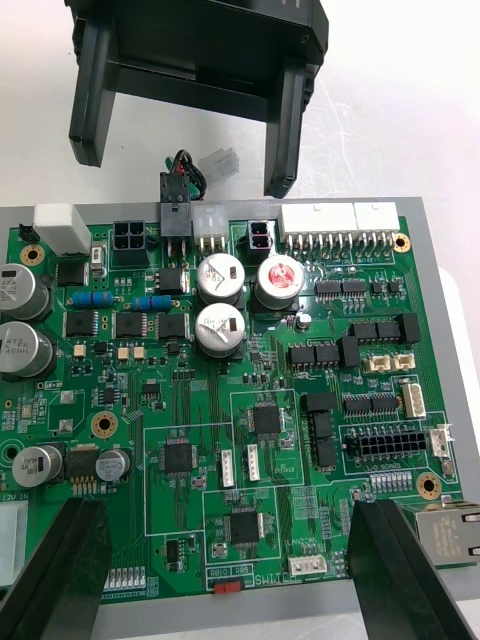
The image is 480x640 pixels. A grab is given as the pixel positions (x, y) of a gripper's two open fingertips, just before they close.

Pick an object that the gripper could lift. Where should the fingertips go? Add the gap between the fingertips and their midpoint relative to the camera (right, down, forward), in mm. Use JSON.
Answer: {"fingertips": [[58, 293], [77, 190]], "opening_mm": 45, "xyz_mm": [-66, -32, 155]}

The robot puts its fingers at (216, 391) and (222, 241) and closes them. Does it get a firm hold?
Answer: Yes

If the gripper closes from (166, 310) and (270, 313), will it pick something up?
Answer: No

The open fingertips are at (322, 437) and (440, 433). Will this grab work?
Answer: Yes

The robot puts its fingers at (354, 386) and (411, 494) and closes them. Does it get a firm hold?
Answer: No

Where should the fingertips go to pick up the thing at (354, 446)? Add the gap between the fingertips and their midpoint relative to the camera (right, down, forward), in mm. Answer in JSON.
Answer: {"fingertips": [[308, 453], [455, 434]], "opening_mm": 58, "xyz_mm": [55, 46, 145]}

